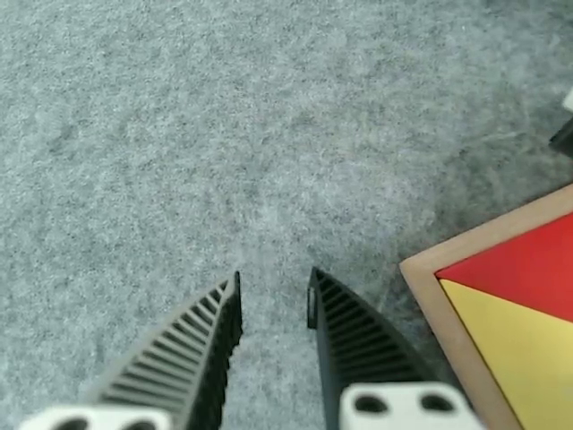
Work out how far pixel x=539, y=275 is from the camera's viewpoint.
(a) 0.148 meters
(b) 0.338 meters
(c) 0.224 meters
a
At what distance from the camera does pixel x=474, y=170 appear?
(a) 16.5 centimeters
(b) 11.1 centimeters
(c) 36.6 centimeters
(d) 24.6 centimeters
a
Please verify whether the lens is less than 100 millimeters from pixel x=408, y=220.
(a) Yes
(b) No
b
